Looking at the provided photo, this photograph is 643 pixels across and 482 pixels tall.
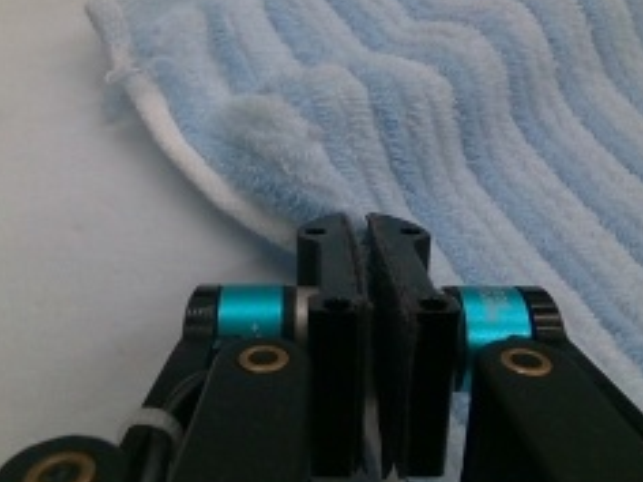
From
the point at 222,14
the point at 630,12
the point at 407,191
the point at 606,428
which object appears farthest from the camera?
the point at 630,12

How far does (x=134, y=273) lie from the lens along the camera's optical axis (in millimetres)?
108

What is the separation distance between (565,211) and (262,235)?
74mm

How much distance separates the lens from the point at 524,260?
0.412 ft

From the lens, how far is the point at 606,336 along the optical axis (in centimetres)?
12.0

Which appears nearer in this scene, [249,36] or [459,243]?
[459,243]

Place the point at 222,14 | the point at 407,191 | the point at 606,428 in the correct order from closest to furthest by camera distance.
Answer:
the point at 606,428
the point at 407,191
the point at 222,14

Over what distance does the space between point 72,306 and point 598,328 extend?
10.1 centimetres

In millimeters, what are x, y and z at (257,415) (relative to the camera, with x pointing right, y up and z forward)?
(-7, -18, 61)

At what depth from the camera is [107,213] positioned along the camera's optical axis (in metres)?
0.114

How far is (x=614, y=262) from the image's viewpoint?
0.129 meters

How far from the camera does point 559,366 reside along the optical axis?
0.231 feet

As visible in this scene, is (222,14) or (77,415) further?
(222,14)

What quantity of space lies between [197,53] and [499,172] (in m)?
0.072

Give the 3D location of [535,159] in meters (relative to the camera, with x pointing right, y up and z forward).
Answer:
(0.050, 0.019, 0.140)

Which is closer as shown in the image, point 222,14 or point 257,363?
point 257,363

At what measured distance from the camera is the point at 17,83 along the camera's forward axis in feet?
0.415

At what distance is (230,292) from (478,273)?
4.5cm

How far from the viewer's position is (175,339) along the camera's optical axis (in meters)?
0.103

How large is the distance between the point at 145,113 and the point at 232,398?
7.3 centimetres

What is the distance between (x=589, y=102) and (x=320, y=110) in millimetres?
82

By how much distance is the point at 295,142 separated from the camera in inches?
4.11

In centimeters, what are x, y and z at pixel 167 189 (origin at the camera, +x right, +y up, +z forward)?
(-3.0, 1.0, 11.5)
